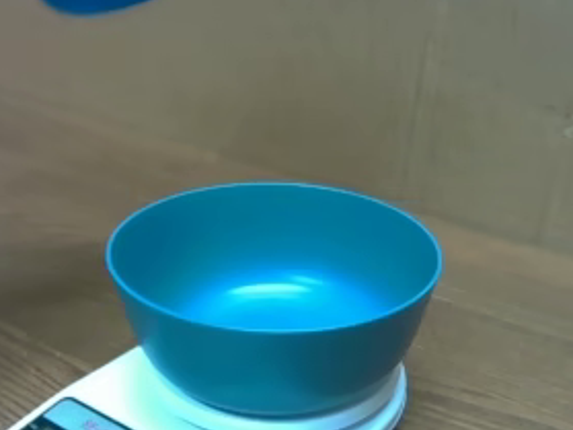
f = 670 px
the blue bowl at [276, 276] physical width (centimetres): 14
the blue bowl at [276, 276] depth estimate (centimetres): 42
